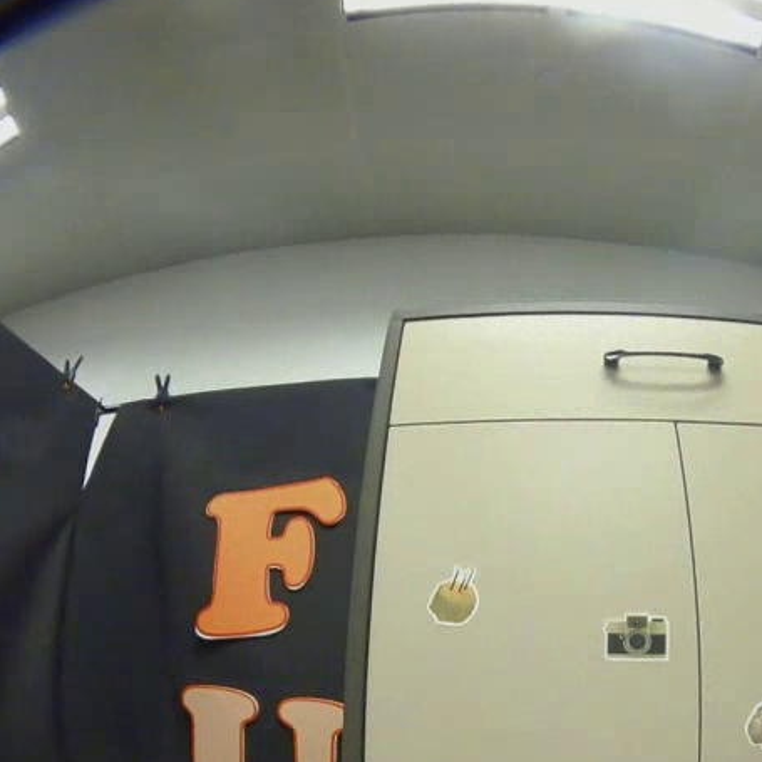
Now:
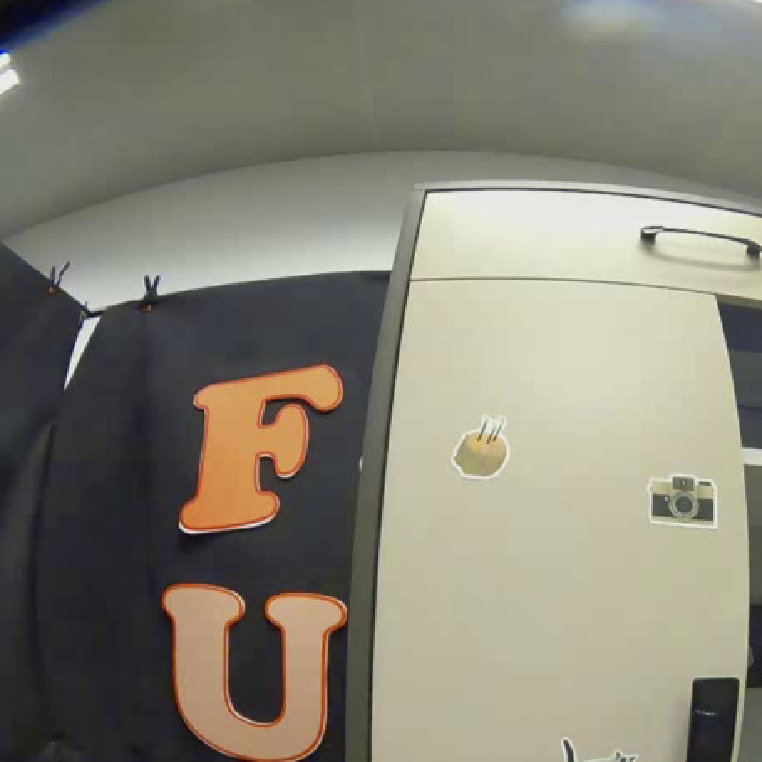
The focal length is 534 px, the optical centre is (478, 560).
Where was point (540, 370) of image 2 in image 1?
[506, 518]
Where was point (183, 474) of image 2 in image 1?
[198, 581]
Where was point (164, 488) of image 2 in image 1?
[181, 593]
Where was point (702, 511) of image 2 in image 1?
[654, 646]
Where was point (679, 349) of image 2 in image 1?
[638, 483]
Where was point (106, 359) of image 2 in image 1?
[122, 460]
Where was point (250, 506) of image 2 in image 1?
[262, 615]
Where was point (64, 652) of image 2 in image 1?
[89, 739]
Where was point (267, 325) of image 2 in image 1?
[273, 434]
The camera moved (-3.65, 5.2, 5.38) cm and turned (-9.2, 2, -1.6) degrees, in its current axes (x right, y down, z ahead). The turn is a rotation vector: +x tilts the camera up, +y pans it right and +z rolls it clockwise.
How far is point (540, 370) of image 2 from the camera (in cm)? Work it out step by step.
In image 1: (506, 518)
Lens distortion: too large to triangulate
Estimated depth ≈ 37.8 cm
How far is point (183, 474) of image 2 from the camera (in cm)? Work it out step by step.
In image 1: (198, 581)
Lens distortion: too large to triangulate
Estimated depth ≈ 83.6 cm
